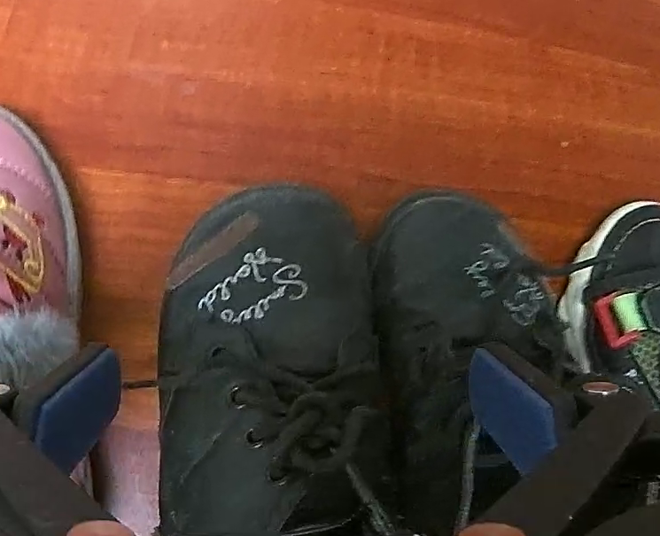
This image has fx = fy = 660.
What's the difference between how far the spot at pixel (545,299) is and how far the spot at pixel (244,375) is from the camera? -> 3.6 centimetres.
How far do you reckon the spot at pixel (656,279) is from the spot at pixel (545,299)? -> 5.5 centimetres.
Would the spot at pixel (7,218) be more than 50 centimetres from the camera in this shot? Answer yes or no. -> No.
please estimate depth for the spot at pixel (467,166) -> 29.3 centimetres.
Of the spot at pixel (376,123) and the spot at pixel (656,279), is the latter farther from the camera? Answer yes or no. -> No.
Could you estimate how far the spot at pixel (169,124) is from the camera? -> 27.0 centimetres.
